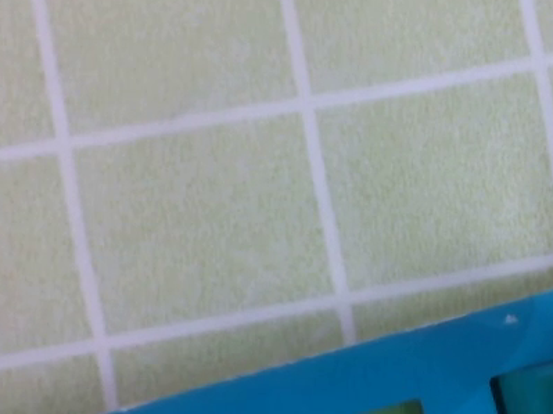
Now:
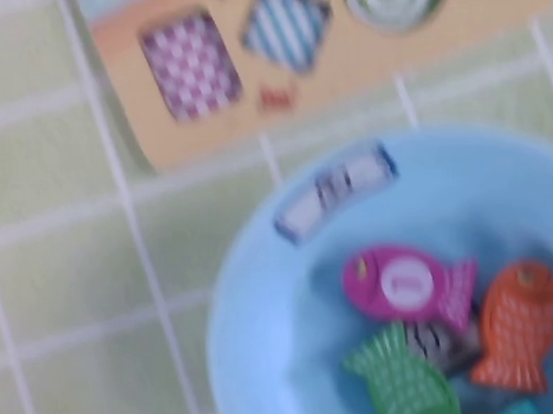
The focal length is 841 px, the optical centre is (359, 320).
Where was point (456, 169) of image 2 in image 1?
out of view
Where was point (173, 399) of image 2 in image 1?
out of view
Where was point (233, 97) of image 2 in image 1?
out of view
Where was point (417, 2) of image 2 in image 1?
out of view
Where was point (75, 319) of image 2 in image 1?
out of view
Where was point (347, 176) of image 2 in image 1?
out of view
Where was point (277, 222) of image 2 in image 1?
out of view
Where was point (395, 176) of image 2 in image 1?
out of view
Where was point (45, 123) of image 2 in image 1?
out of view
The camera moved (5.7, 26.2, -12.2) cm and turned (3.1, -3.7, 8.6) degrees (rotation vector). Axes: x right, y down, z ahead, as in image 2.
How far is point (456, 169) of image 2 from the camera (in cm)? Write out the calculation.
In image 1: out of view, so can't triangulate
Depth by eye ≈ 23.9 cm
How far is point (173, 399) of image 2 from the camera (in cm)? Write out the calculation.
In image 1: out of view, so can't triangulate
Depth by eye ≈ 25.8 cm
